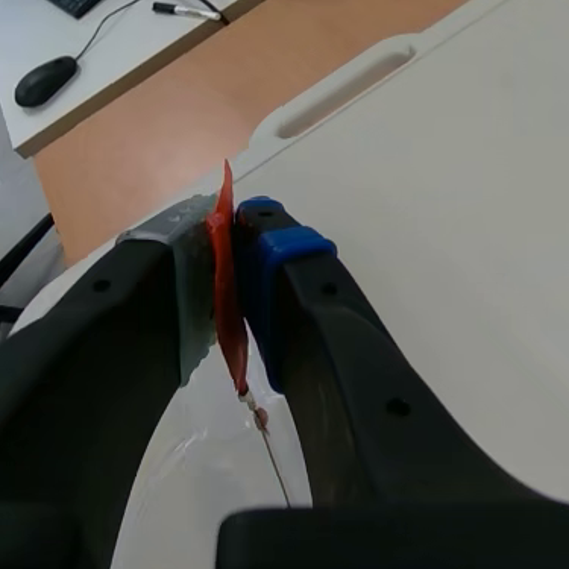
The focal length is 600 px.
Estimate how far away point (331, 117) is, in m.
0.37
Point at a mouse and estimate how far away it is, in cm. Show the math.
Location: (41, 84)
Edge pixels: (18, 104), (71, 56)
Span in pixels = √((71 - 18)² + (104 - 56)²) = 72 px
True span ≈ 10.6 cm
Distance from the camera = focal length × true span / span in pixels = 600 × 10.6 / 72 = 88.3 cm
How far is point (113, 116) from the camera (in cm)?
81.7
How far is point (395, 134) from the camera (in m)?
0.35
